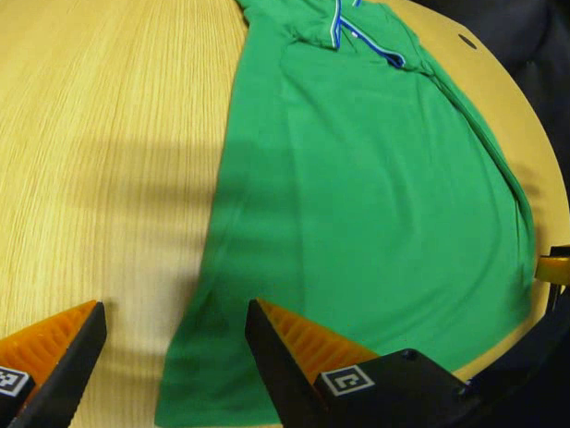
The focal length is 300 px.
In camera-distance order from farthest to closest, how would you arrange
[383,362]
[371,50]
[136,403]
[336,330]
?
[371,50]
[336,330]
[136,403]
[383,362]

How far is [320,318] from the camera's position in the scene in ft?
0.59

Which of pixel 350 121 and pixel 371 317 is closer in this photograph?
pixel 371 317

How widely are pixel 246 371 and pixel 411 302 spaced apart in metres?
0.13

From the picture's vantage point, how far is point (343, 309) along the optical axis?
0.607 feet

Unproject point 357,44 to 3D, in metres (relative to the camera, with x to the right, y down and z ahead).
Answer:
(0.106, -0.218, 0.297)

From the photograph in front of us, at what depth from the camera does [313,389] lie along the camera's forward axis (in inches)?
3.08

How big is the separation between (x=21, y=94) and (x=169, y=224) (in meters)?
0.20

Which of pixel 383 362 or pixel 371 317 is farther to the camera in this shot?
pixel 371 317

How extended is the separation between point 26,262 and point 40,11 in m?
0.39

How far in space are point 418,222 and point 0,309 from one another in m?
0.31

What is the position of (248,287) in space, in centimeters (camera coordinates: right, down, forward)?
(-2.0, 5.0, 17.2)

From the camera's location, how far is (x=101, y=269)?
0.15 meters

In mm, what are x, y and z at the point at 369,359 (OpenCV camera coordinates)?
(37, 60, 97)

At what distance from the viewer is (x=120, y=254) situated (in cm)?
15.5

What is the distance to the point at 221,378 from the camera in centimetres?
14.7

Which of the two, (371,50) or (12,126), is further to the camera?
(371,50)

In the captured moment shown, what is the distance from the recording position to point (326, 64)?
264 mm

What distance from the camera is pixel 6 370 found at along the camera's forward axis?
4.6cm

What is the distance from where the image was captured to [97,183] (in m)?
0.16

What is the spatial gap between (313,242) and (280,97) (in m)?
0.14

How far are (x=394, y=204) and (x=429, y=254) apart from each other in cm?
5.5

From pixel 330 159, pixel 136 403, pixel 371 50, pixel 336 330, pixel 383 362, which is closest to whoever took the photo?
pixel 383 362
